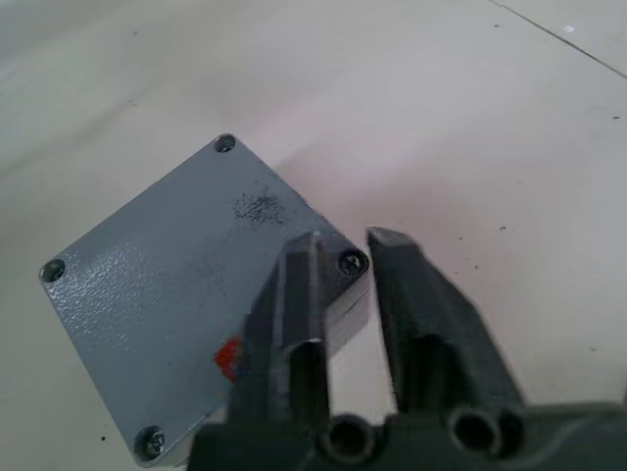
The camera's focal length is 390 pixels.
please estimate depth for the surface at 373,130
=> Around 17.7 centimeters
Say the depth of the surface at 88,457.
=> Around 12.8 centimeters
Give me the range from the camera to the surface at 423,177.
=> Around 16.1 centimeters
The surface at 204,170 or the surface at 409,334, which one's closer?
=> The surface at 409,334
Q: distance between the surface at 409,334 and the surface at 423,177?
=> Around 10.6 centimeters
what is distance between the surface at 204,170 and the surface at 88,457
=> Around 10.5 centimeters
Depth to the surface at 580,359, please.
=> Around 12.1 centimeters
